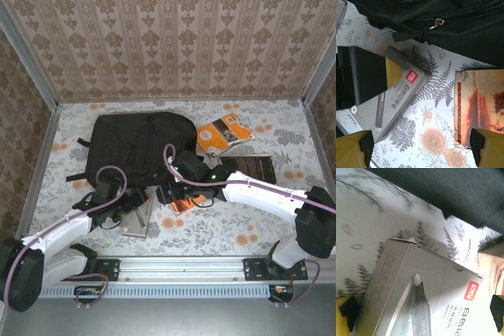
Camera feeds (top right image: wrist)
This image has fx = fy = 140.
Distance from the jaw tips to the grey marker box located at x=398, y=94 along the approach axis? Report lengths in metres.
0.114 metres
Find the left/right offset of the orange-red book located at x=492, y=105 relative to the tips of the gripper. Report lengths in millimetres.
89 millimetres right
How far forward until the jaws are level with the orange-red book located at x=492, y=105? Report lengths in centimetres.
7.1 centimetres
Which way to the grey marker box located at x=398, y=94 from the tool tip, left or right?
left
